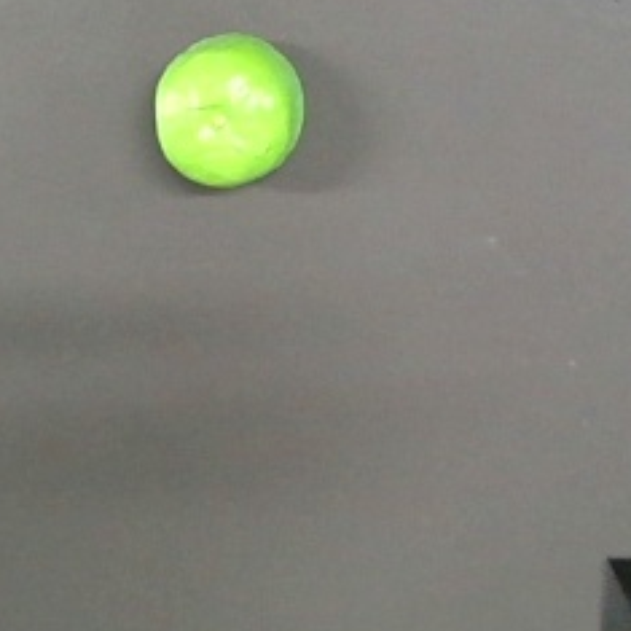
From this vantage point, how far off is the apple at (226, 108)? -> It's 50.0 centimetres away.
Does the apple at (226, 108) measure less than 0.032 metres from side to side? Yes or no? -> no
